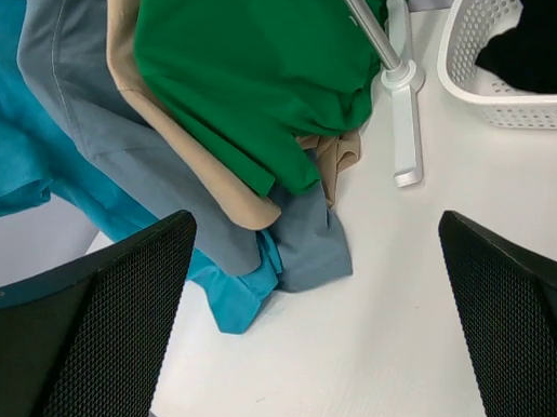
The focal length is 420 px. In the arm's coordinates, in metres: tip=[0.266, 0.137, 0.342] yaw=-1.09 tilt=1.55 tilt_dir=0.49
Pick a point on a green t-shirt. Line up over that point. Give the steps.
Green t-shirt: at (253, 49)
Where the gripper would land: (504, 380)
Gap right in the picture ≈ -0.146 m
Gap up in the picture ≈ 0.312 m
Picture right, in the arm's axes = (cos(yaw), sin(yaw)) = (cos(-1.09), sin(-1.09)) = (0.462, -0.887)
Picture up, in the arm's axes = (-sin(yaw), cos(yaw)) = (0.887, 0.462)
Move = gap right × picture right + gap up × picture up = -0.146 × (0.462, -0.887) + 0.312 × (0.887, 0.462) = (0.209, 0.274) m
Goal = tip + move = (0.266, 0.137) + (0.209, 0.274) = (0.475, 0.411) m
Length of the move = √(0.209² + 0.274²) = 0.345 m
Lined up to begin with (within 0.02 m)? 0.345 ≥ 0.02, so no
